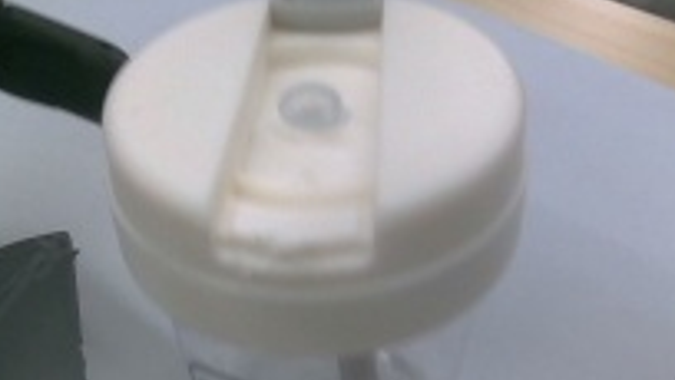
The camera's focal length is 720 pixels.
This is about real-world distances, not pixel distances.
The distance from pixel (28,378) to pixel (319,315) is 0.050 m.
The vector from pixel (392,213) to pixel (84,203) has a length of 0.206 m.
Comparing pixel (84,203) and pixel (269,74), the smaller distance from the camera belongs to pixel (269,74).
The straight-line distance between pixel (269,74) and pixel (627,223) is 0.182 m.
